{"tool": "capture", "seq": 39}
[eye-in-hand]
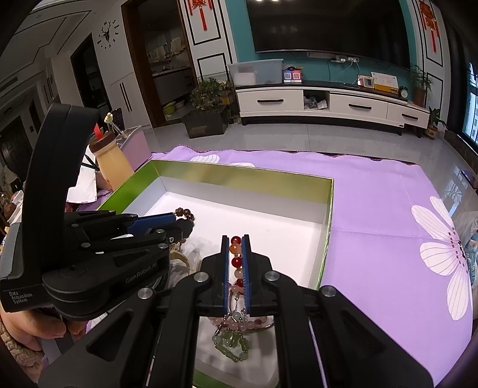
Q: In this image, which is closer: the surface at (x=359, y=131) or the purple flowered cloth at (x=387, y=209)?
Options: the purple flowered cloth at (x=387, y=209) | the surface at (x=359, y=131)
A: the purple flowered cloth at (x=387, y=209)
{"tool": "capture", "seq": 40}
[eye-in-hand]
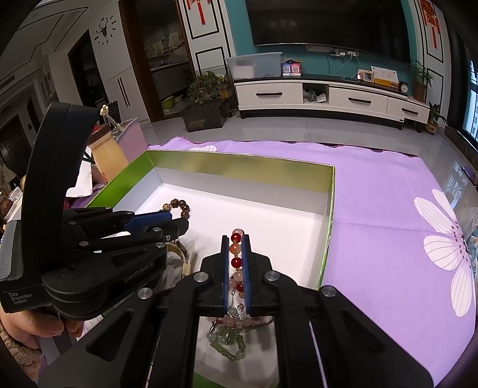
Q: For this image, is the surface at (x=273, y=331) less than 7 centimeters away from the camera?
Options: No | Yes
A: No
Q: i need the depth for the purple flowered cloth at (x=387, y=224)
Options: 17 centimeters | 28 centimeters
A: 17 centimeters
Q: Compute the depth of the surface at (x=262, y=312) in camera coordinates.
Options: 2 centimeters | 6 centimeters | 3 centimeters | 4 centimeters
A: 6 centimeters
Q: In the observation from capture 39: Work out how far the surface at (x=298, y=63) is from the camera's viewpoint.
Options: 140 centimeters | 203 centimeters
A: 140 centimeters
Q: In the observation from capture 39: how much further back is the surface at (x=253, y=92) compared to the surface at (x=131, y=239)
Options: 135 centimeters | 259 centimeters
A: 135 centimeters
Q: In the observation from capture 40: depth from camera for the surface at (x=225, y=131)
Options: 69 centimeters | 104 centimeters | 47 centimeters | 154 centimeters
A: 154 centimeters
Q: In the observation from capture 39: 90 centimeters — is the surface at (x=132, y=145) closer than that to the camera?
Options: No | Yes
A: Yes
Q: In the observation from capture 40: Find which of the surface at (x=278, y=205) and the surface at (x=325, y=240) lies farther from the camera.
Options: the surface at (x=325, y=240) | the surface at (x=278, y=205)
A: the surface at (x=278, y=205)
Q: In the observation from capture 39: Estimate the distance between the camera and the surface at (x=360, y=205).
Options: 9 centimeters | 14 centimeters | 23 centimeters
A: 23 centimeters
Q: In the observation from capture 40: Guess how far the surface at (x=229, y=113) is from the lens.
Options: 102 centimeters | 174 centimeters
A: 174 centimeters
